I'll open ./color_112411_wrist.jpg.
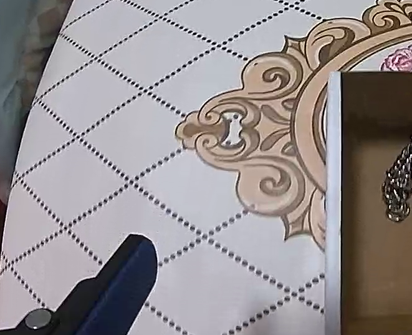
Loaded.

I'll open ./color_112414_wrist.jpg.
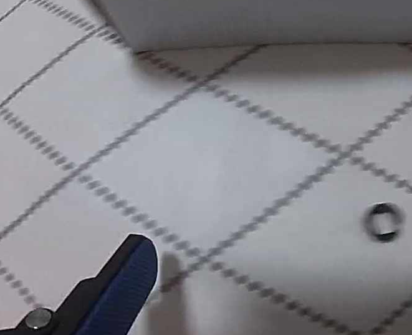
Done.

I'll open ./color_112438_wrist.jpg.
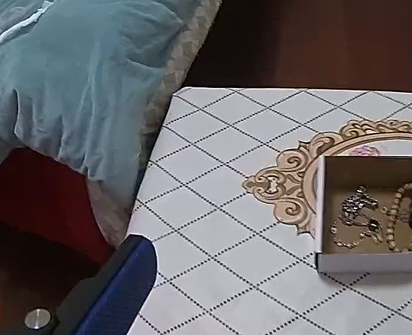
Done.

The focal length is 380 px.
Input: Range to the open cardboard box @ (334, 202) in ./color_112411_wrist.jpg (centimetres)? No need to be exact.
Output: 15
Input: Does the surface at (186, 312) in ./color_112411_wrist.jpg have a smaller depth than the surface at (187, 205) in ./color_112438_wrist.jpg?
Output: yes
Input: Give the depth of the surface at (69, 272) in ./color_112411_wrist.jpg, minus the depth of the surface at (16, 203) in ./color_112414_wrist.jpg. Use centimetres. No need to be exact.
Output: 10
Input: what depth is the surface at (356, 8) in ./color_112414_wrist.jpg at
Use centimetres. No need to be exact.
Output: 12
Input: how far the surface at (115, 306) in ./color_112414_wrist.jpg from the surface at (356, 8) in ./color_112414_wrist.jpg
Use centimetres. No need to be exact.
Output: 12
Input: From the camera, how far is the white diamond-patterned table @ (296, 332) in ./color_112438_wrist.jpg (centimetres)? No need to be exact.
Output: 39
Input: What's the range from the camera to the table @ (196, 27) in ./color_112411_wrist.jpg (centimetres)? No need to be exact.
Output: 28
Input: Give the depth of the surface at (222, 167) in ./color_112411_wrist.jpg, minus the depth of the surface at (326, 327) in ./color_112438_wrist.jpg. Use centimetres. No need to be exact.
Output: -14
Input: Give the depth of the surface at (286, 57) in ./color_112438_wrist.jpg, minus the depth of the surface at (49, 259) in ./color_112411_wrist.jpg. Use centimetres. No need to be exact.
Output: 100
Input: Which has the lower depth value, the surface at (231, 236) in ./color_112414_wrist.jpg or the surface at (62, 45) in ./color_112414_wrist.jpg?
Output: surface at (231, 236) in ./color_112414_wrist.jpg
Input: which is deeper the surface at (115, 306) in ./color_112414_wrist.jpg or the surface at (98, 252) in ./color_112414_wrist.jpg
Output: surface at (98, 252) in ./color_112414_wrist.jpg
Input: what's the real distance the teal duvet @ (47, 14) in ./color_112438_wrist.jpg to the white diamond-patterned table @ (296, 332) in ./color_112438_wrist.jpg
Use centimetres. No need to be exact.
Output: 56
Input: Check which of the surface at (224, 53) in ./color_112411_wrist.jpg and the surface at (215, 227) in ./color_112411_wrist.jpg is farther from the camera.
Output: surface at (224, 53) in ./color_112411_wrist.jpg
